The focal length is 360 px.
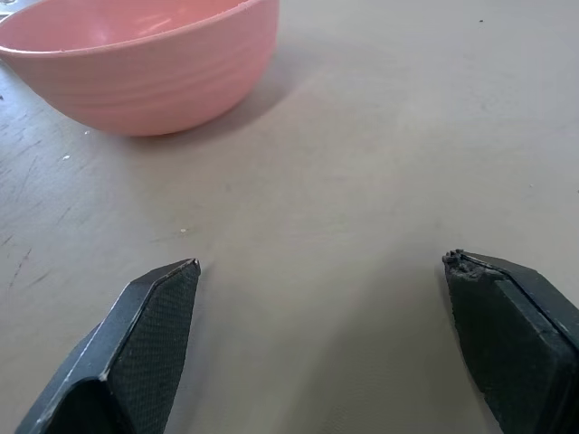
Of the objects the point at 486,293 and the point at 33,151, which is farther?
the point at 33,151

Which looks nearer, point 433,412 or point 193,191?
point 433,412

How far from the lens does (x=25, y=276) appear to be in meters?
0.123

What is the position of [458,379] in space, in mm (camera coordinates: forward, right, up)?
(87, 42, -40)

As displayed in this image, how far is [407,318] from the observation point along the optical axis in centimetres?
9.7

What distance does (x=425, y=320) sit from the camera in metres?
0.096

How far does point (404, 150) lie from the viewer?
0.468 feet

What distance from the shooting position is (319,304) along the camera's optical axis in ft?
0.334

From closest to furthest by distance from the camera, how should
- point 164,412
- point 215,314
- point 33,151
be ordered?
point 164,412
point 215,314
point 33,151

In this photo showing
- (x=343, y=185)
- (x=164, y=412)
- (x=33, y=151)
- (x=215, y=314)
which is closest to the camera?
(x=164, y=412)

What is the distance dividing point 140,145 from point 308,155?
83 mm

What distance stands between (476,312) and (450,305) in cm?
1.9

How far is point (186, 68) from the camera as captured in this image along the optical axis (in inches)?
5.14

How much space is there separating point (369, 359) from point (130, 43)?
0.400 feet

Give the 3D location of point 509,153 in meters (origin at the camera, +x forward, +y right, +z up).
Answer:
(0.135, 0.086, 0.025)

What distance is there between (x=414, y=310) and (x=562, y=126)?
10.8cm

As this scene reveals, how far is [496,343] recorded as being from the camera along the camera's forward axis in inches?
2.87

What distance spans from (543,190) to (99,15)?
0.237m

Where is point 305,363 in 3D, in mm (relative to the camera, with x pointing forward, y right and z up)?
(91, 5, -37)

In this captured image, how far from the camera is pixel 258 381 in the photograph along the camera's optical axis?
0.089 metres

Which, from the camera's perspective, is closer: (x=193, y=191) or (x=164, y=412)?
(x=164, y=412)

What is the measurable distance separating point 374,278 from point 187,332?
0.178 ft

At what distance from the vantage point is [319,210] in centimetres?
12.6
